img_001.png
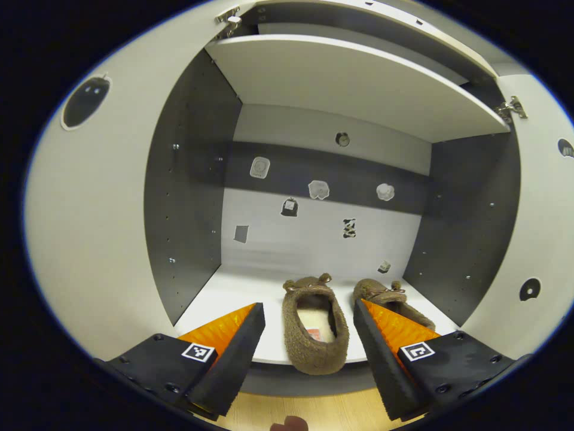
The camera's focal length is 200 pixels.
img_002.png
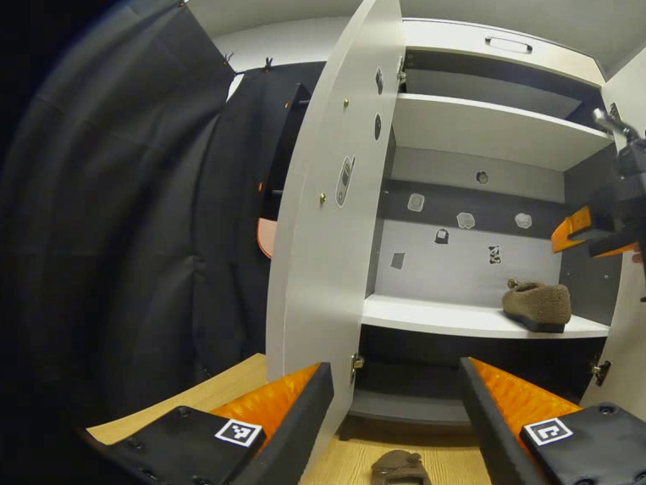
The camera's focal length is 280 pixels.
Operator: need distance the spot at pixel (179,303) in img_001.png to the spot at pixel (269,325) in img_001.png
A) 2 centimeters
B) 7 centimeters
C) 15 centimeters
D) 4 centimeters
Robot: C
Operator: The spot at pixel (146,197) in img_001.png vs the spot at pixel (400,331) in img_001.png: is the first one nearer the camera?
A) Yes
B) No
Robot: B
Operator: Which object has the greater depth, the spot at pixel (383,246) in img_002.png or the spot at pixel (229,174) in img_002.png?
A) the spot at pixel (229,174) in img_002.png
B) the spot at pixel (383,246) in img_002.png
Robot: A
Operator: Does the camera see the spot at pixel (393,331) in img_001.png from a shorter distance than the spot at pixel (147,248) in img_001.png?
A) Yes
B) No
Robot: A
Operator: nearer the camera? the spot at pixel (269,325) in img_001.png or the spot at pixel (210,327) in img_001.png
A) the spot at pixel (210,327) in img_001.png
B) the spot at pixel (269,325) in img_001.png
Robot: A
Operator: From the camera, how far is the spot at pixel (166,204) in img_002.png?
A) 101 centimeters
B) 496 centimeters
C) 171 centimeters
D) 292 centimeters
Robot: A
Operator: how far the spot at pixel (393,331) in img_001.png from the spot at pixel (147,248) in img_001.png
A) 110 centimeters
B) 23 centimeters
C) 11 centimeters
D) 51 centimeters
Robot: B
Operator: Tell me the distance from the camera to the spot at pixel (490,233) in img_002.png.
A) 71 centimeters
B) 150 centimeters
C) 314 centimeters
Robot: A
